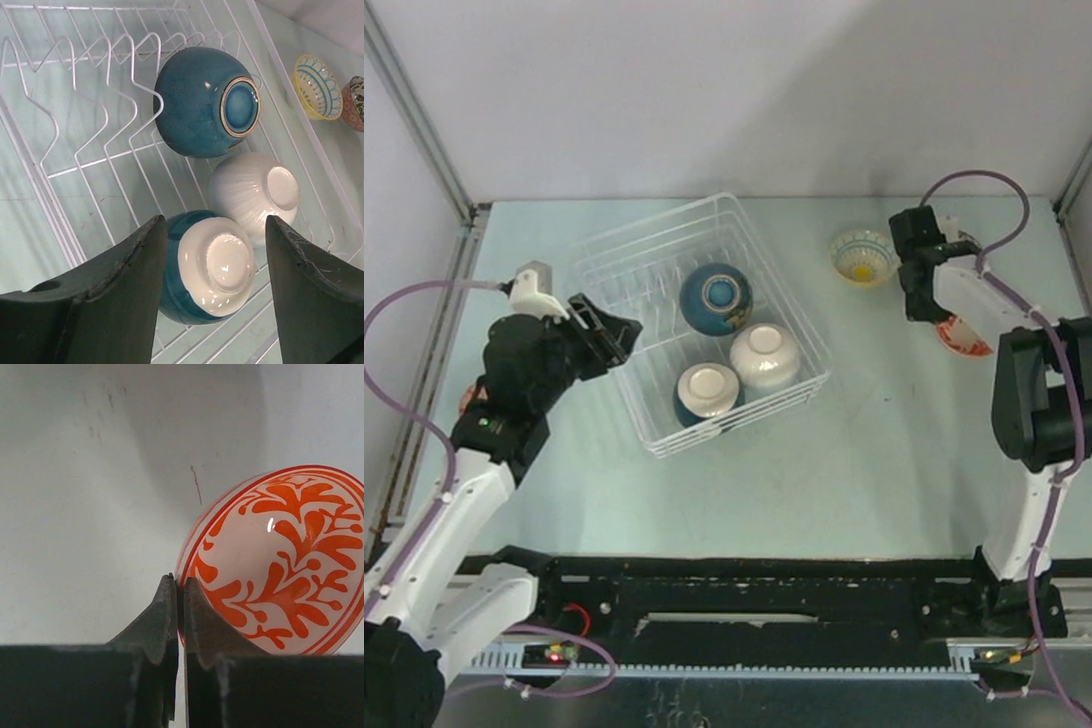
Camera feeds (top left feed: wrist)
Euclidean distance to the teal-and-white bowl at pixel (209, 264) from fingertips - 14.9 centimeters
